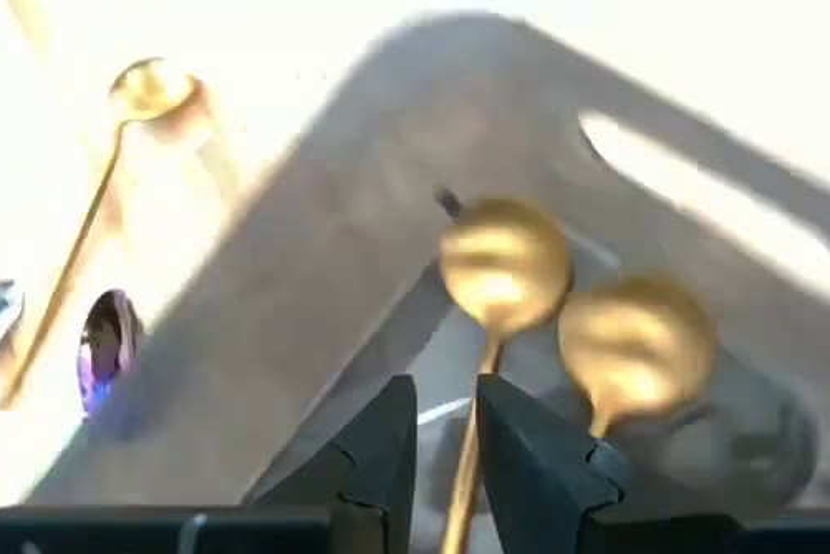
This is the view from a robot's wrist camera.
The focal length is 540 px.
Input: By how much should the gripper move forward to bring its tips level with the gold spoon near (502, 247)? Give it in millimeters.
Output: 58 millimeters.
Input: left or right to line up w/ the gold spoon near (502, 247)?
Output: Right.
